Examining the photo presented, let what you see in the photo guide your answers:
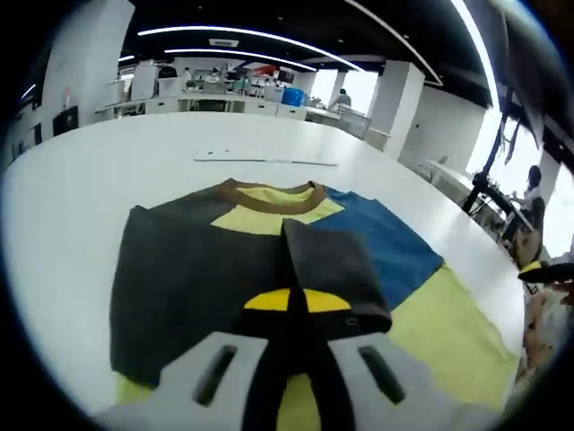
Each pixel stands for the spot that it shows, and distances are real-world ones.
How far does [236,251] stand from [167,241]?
0.206ft

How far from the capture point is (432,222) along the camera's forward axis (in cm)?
30.5

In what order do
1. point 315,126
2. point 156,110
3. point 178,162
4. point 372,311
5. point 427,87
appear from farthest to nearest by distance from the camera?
point 427,87 → point 156,110 → point 315,126 → point 178,162 → point 372,311

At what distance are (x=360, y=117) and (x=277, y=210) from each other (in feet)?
8.525

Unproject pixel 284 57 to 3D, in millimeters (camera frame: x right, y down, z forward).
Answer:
(-360, -5307, 4908)

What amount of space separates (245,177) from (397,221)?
22.9cm

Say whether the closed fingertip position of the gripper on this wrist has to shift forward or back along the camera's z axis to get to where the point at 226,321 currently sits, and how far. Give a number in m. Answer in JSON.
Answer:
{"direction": "back", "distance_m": 0.025}

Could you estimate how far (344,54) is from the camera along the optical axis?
3.759 meters

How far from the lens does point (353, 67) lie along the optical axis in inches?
173.45

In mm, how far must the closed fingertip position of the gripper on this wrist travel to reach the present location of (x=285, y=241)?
39

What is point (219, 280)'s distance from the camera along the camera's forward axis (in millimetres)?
122

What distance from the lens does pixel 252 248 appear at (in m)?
0.155

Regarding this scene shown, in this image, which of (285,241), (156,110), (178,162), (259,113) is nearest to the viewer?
(285,241)

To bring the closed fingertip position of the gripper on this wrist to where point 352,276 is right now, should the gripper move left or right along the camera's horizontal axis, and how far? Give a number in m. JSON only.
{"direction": "right", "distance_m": 0.048}

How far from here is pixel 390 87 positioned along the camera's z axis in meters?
3.105

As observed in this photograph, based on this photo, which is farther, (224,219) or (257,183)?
(257,183)

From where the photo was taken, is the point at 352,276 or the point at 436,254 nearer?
the point at 352,276

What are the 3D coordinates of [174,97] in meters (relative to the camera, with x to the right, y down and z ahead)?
(-1.294, -1.223, 1.447)

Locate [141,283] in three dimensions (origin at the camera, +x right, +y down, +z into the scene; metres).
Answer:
(-0.112, 0.052, 0.096)

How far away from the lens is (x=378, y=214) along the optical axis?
0.822 ft

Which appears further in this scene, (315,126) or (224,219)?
(315,126)

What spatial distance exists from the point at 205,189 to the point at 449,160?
4.841 metres

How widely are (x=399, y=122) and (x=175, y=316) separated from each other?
4.448 m

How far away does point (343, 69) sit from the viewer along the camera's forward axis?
4.840 metres

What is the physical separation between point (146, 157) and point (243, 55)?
683.1 cm

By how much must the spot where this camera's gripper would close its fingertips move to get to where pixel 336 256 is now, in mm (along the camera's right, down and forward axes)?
(37, -14, 27)

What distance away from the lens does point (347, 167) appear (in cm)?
42.1
